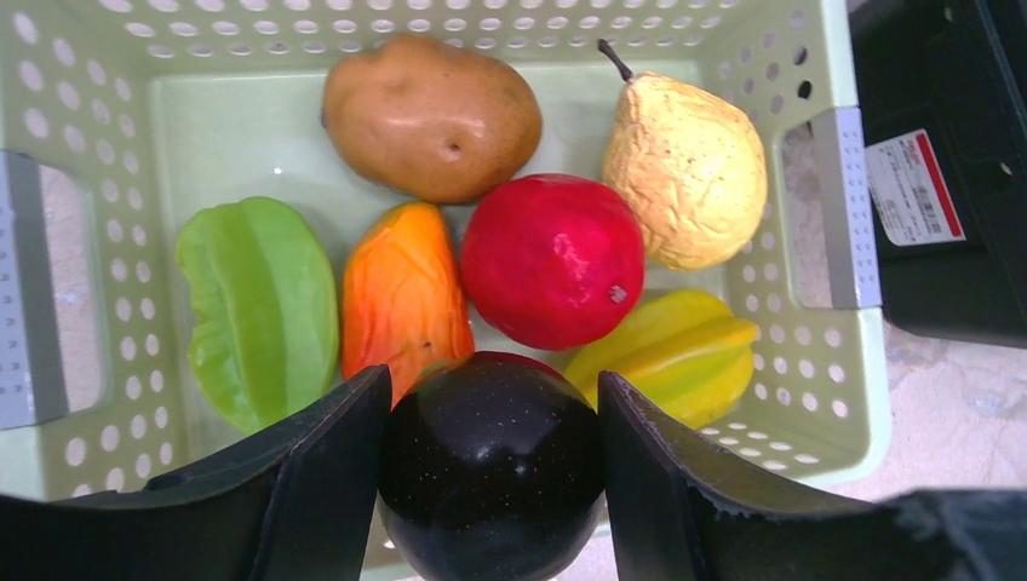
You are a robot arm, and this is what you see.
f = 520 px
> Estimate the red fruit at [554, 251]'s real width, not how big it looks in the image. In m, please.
0.070 m
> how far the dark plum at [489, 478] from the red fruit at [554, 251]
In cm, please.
9.2 cm
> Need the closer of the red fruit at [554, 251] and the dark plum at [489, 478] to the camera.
the dark plum
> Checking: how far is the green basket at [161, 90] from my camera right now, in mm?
227 mm
